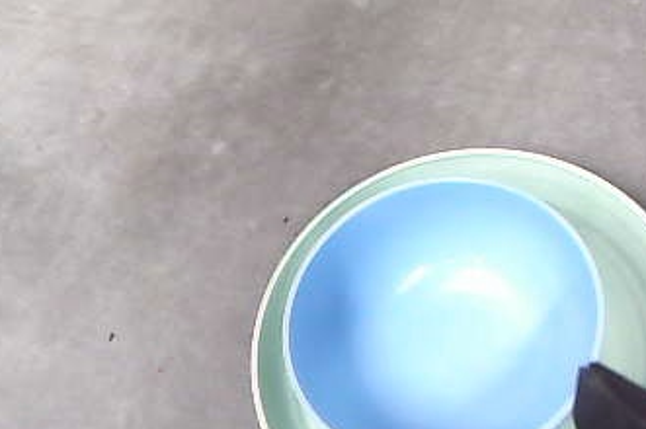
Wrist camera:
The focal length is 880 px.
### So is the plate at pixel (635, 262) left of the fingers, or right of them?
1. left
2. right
2.

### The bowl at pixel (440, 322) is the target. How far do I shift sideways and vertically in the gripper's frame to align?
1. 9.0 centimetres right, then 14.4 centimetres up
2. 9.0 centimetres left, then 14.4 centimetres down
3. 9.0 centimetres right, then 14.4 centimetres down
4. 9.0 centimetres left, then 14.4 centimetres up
3.

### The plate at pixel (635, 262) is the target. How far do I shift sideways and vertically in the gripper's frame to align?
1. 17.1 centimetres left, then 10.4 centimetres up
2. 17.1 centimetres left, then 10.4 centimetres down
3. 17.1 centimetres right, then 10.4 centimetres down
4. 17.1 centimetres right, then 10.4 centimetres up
3.

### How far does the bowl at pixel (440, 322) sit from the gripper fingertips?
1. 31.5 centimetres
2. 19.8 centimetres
1.

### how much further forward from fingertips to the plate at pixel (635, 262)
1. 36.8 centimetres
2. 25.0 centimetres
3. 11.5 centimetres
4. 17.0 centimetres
2.

